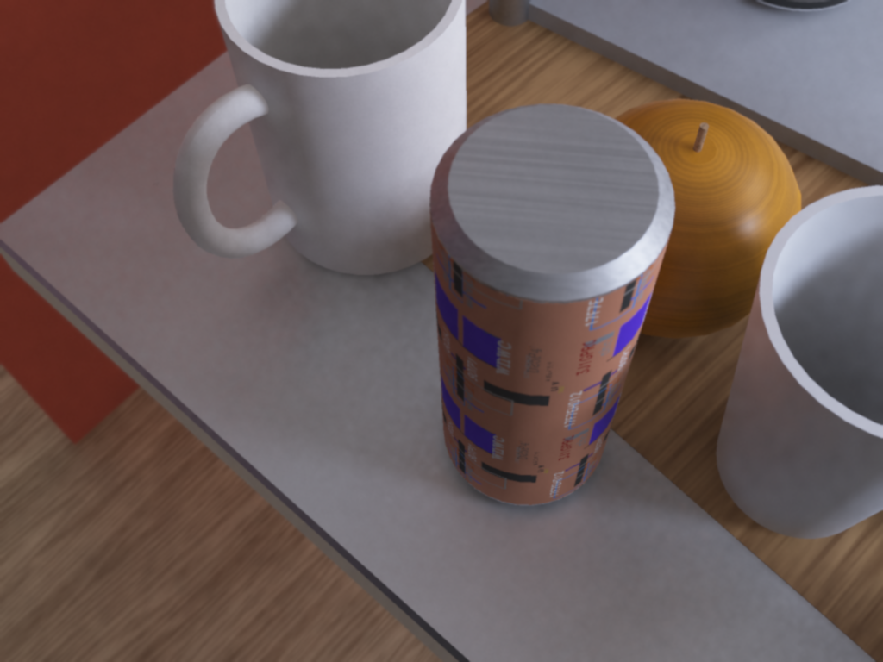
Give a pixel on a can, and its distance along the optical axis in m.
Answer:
[541,290], 0.201 m

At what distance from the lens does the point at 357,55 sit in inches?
14.19

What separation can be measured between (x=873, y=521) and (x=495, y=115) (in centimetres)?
18.6

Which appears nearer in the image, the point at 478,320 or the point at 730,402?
the point at 478,320

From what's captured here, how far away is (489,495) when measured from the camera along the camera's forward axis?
311mm

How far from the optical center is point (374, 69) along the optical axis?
10.71 inches

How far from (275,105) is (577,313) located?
0.424ft

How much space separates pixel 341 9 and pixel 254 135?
0.058m

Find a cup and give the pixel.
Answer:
[838,340]

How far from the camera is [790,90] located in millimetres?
386

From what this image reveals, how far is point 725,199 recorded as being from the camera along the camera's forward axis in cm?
28.7

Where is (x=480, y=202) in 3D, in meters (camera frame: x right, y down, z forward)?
(0.008, -0.027, 0.209)

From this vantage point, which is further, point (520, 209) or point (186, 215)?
point (186, 215)

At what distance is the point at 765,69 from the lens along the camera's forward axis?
391 millimetres

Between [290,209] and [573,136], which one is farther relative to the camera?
[290,209]

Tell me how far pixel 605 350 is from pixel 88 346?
0.919 metres

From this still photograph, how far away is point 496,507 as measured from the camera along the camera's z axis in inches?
12.45

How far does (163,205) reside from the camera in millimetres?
378

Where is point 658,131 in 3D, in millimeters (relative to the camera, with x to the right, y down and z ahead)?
(66, -60, 298)
